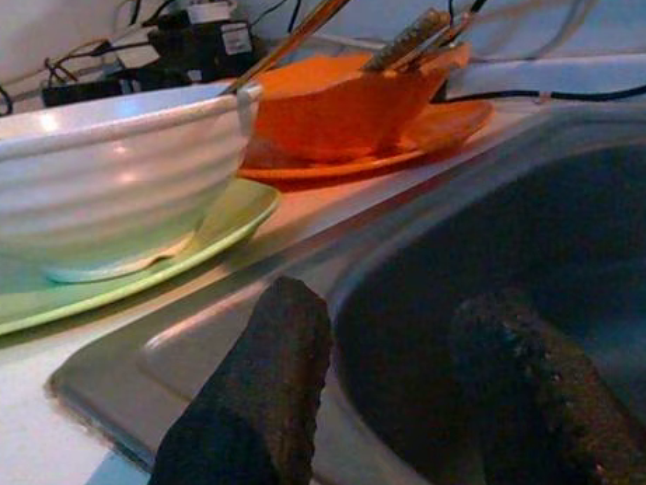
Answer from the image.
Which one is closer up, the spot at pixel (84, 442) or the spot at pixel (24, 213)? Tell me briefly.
The spot at pixel (84, 442) is closer to the camera.

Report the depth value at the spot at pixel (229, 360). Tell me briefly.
Looks like 8.2 centimeters.

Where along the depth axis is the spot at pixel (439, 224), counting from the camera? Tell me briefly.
Maybe 28.3 centimeters.

